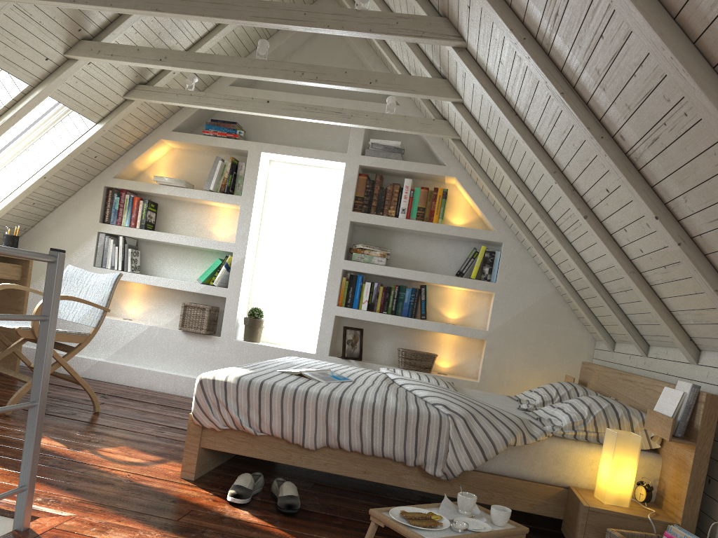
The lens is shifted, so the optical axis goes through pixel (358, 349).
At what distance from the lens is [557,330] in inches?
159

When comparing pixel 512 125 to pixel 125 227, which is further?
pixel 125 227

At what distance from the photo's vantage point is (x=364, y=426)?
234 centimetres

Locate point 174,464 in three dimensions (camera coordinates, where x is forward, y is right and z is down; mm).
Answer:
(2679, -803, 503)

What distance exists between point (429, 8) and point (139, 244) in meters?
2.99

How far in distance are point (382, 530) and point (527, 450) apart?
622 millimetres

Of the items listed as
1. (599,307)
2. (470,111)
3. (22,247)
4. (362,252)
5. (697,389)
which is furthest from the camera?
(22,247)

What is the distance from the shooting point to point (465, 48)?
7.95 ft

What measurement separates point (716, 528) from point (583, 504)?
16.1 inches

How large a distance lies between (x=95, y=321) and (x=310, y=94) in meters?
2.26

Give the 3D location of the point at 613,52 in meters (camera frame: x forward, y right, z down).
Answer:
(1.48, 0.61, -0.71)

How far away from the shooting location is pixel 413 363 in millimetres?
4174

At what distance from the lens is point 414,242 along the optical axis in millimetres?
4351

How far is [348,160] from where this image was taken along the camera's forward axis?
4199mm

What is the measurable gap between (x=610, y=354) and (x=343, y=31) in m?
2.31

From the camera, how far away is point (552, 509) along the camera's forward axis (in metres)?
2.32

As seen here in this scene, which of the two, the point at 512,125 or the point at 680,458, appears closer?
the point at 680,458

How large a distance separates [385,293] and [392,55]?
1.47 m

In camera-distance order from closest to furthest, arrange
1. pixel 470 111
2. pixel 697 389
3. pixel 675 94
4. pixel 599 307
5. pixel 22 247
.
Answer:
pixel 675 94 → pixel 697 389 → pixel 470 111 → pixel 599 307 → pixel 22 247

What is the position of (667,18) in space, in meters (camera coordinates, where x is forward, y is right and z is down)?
(1.20, 0.60, -0.64)

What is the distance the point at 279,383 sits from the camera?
248 cm

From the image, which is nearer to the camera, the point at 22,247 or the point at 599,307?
the point at 599,307

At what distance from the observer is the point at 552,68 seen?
1807 mm
